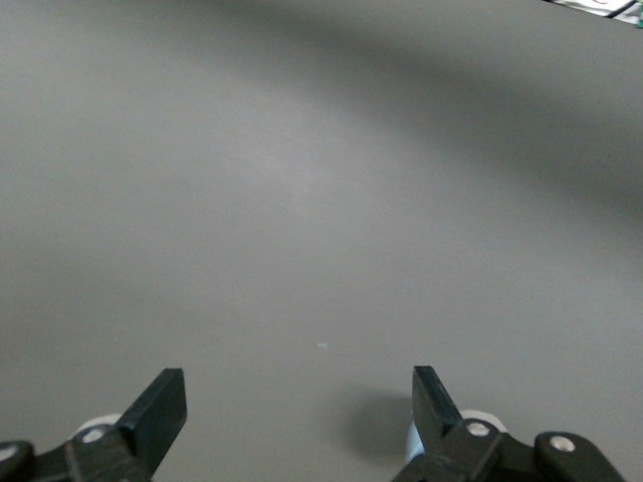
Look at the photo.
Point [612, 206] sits seventeen inches from the camera.
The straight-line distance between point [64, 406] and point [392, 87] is twenty-three inches.
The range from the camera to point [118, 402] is twenty inches.
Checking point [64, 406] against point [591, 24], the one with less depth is point [591, 24].
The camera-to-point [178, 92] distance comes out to twenty inches.
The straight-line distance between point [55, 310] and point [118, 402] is six inches.
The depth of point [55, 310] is twenty-one inches.
